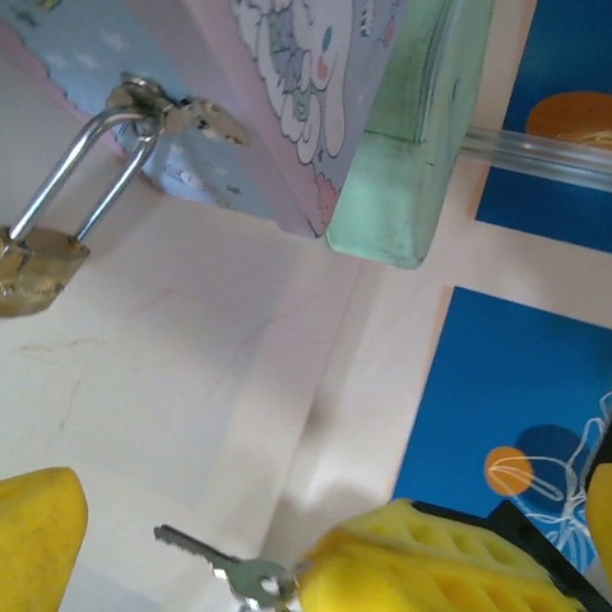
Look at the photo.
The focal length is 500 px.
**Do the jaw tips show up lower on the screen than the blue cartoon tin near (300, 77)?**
Yes.

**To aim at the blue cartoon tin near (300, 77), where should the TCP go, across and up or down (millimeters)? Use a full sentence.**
Aligning the claw with the blue cartoon tin near (300, 77) in the gripper frame takes 10mm left and 67mm up.

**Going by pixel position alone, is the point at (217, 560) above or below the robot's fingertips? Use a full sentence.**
The point at (217, 560) appears below the robot's fingertips in the shot.

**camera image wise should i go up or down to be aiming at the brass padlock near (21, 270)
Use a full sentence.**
In my own camera frame, to point at the brass padlock near (21, 270) I have to go up.

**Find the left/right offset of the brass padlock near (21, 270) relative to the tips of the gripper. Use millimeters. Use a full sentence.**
The left-right offset of the brass padlock near (21, 270) with respect to the end effector is 86mm left.

